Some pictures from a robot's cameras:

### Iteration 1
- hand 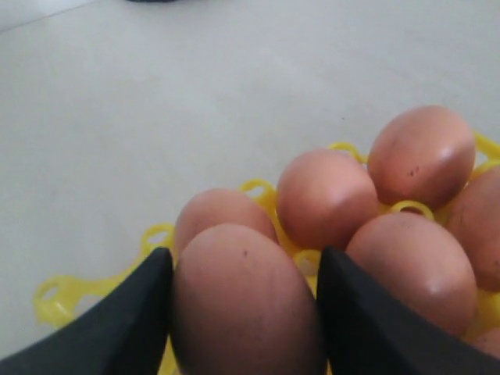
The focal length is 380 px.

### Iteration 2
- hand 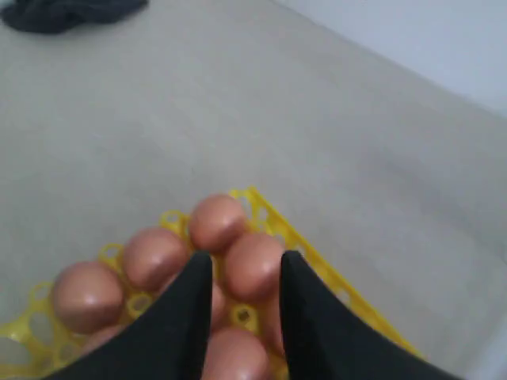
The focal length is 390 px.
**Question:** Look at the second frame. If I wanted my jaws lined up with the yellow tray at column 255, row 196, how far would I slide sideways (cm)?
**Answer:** 0.6 cm right

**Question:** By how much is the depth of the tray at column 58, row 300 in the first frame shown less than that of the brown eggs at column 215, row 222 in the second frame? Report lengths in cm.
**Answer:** 11.3 cm

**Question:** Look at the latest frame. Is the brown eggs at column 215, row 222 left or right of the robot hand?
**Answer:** Left

